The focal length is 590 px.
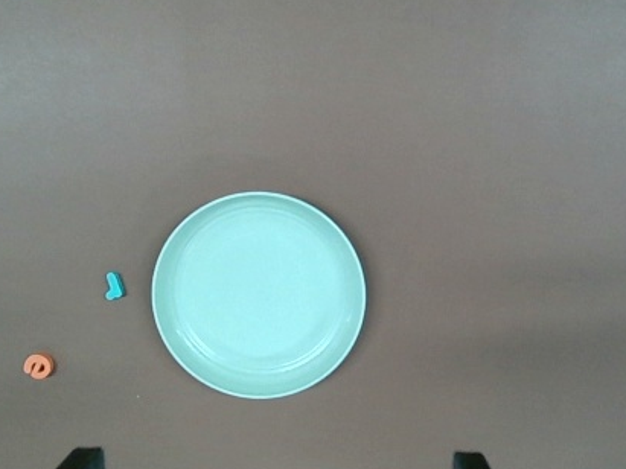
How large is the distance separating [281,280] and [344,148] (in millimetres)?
140

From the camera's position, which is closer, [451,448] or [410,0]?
[410,0]

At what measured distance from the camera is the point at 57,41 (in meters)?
0.54

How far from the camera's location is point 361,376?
58.5cm

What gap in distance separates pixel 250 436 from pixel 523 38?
465mm

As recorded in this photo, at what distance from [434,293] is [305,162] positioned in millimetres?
178

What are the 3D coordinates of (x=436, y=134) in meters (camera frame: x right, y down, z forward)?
(0.115, -0.093, 0.550)

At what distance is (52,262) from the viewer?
573mm

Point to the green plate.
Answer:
[259, 296]

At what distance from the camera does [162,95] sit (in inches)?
21.60

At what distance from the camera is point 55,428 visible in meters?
0.60

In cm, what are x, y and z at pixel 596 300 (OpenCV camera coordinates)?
(27.8, 6.5, 56.9)

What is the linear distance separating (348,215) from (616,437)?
14.14 inches

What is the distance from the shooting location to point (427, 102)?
54.6 centimetres

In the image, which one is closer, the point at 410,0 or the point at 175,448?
the point at 410,0

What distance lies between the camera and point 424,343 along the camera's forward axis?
0.58m

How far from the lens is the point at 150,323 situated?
58.1 centimetres
